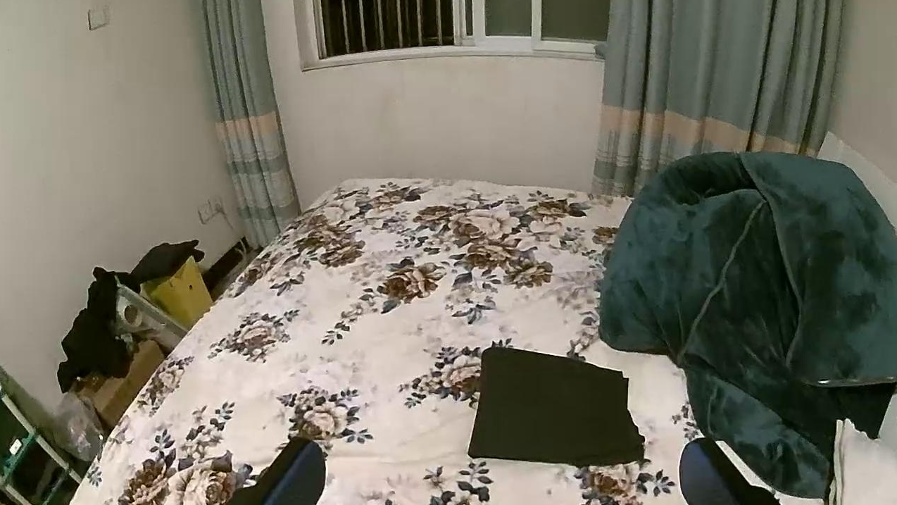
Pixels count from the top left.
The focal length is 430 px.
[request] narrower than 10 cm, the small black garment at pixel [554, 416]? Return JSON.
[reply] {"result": false}
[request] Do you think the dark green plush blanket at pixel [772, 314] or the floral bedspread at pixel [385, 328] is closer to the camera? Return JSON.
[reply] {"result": "dark green plush blanket"}
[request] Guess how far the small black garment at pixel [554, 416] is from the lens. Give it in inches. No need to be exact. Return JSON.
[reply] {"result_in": 25}
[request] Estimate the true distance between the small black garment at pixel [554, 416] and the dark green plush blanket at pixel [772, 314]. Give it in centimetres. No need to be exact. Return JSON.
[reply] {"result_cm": 42}
